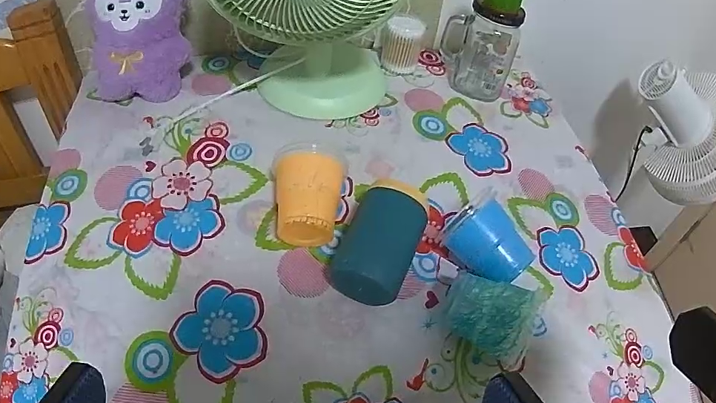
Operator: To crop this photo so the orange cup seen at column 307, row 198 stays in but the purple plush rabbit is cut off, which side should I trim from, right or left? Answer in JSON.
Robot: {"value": "left"}
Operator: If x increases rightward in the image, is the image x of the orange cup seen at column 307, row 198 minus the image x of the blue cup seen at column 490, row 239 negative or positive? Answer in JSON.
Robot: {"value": "negative"}
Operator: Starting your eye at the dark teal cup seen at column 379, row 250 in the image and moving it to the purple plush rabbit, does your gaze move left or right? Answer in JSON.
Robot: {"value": "left"}
